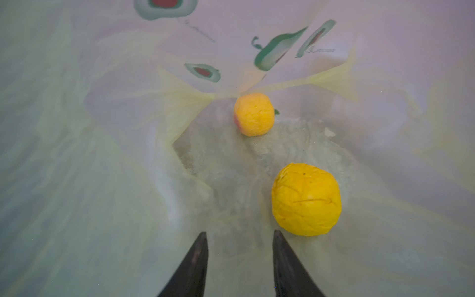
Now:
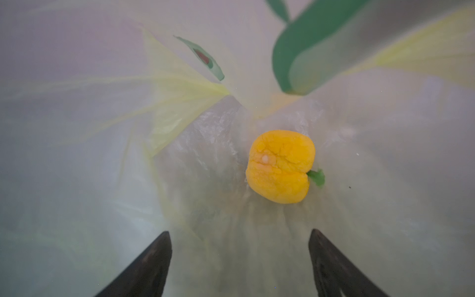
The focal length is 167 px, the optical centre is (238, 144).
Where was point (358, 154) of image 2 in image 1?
[334, 148]
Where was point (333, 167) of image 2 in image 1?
[317, 157]
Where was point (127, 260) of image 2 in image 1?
[161, 226]
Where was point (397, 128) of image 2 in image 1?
[361, 131]
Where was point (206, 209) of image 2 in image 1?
[223, 187]
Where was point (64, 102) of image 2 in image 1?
[84, 101]
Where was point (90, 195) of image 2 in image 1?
[122, 177]
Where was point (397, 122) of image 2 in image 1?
[361, 127]
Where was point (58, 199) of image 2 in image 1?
[91, 181]
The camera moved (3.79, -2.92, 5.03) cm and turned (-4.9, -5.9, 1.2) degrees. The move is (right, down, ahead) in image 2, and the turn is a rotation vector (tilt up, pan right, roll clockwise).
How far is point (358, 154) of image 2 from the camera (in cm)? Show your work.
Match in image 1: (334, 148)
Lens distortion: small
Corrected for the turn = (334, 148) rotated by (4.9, 5.9, -1.2) degrees = (359, 131)
Disparity in y = 131 - 154 = -23 px
Pixels from centre = 131 - 144 = -13 px
Depth = (focal length · move down - pixels from centre · move ahead) / disparity = (167 · (-2.92) - (-13) · 5.03) / (-23) = (-487.64 - (-65.39)) / (-23) = -422.25 / (-23) = 18.4 cm
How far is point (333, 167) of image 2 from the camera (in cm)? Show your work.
Match in image 1: (317, 157)
Lens distortion: small
Corrected for the turn = (317, 157) rotated by (4.9, 5.9, -1.2) degrees = (339, 141)
Disparity in y = 141 - 167 = -26 px
Pixels from centre = 141 - 144 = -3 px
Depth = (focal length · move down - pixels from centre · move ahead) / disparity = (167 · (-2.92) - (-3) · 5.03) / (-26) = (-487.64 - (-15.09)) / (-26) = -472.55 / (-26) = 18.2 cm
